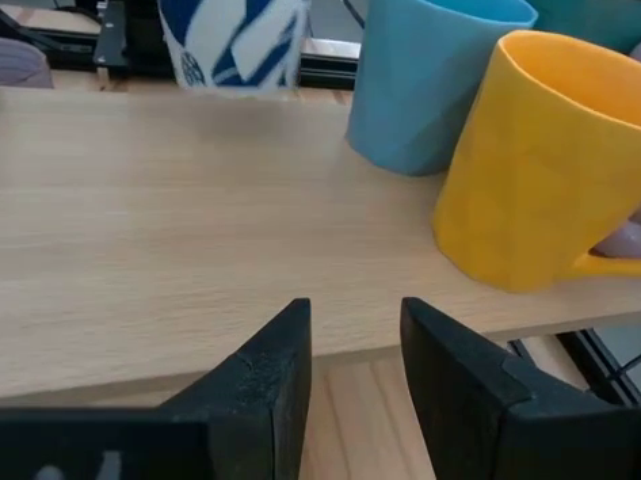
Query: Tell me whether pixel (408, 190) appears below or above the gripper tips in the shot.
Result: In the shot, pixel (408, 190) is above the gripper tips.
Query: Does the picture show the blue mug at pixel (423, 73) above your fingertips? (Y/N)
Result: Y.
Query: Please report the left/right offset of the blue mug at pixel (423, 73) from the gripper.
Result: The lateral move that lines the hand up with the blue mug at pixel (423, 73) is 4.3 centimetres right.
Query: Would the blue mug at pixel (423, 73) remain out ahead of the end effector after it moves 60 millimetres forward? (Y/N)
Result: Y
